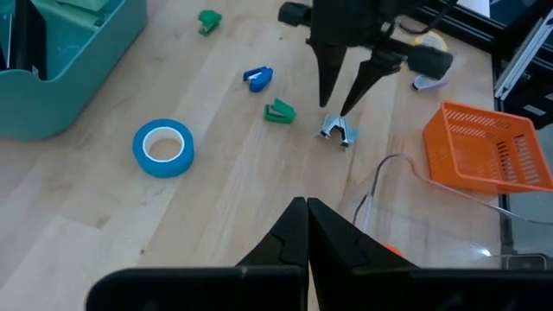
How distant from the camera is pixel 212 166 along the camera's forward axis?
0.328m

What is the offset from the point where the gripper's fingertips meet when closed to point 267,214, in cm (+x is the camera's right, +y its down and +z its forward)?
(-2.3, 4.5, 21.1)

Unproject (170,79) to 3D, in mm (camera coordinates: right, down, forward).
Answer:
(-140, -103, 361)

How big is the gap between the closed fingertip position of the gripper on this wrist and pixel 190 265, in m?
0.218

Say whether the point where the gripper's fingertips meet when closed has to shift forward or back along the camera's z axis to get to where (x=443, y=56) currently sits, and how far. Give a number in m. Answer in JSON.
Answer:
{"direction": "forward", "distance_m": 0.130}

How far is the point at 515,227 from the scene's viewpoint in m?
0.389

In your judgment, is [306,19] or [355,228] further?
[306,19]

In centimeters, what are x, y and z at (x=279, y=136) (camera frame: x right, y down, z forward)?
(0.1, -2.9, 36.4)

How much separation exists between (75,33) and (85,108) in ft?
0.372

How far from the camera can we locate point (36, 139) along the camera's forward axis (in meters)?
0.294

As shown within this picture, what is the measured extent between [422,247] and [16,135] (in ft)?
1.513

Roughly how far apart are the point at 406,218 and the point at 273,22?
350mm

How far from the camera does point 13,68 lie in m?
0.287

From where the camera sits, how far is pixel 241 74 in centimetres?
38.9

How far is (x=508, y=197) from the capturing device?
1.340ft

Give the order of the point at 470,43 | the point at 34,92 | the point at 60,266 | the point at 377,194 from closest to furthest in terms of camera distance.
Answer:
1. the point at 34,92
2. the point at 60,266
3. the point at 377,194
4. the point at 470,43

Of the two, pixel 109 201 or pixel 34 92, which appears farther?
pixel 109 201

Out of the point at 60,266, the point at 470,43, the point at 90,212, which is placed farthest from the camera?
the point at 470,43

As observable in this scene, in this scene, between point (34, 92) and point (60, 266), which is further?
point (60, 266)

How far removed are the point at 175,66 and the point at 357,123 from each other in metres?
0.261

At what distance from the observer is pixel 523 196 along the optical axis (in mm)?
411

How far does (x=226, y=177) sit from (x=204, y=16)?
232 mm

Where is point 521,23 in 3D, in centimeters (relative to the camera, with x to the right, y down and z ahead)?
(43.2, -23.9, 49.3)

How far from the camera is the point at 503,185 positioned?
1.173ft

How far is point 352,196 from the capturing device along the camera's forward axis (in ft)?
1.161

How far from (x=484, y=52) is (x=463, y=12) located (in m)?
0.088

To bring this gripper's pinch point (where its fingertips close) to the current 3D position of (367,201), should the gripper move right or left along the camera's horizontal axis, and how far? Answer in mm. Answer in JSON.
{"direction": "right", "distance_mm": 103}
